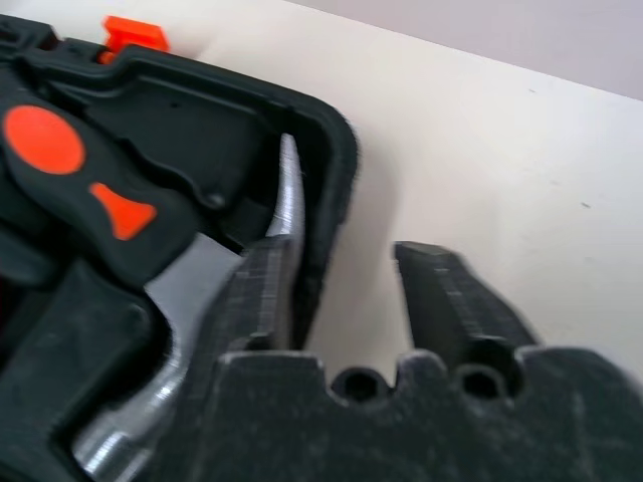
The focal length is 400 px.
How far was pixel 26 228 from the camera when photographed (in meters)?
0.13

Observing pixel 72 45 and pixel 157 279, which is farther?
pixel 72 45

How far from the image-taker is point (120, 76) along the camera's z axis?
0.15 metres

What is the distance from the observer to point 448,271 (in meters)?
0.08

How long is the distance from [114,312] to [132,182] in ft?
0.13

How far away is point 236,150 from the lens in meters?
0.14

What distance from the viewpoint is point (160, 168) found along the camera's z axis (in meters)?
0.13

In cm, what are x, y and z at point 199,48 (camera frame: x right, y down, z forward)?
(-6.0, -9.7, 20.2)

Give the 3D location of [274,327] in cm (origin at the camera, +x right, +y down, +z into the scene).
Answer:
(-0.7, 1.6, 6.9)

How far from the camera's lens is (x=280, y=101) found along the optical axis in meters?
0.14

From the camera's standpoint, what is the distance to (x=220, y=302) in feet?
0.25

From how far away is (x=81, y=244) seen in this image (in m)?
0.13

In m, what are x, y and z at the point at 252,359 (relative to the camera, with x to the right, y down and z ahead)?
(-0.010, 0.019, 0.062)

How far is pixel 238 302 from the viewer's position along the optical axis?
7.4 centimetres

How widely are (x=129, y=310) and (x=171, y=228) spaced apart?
2.7cm

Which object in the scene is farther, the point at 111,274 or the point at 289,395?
the point at 111,274

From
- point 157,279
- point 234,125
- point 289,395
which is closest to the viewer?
point 289,395

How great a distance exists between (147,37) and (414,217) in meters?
0.14

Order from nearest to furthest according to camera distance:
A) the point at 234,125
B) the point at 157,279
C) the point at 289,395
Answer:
the point at 289,395 < the point at 157,279 < the point at 234,125

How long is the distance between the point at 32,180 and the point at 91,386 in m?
0.07

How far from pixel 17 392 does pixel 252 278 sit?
0.08 meters

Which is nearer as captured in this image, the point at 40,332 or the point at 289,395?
the point at 289,395
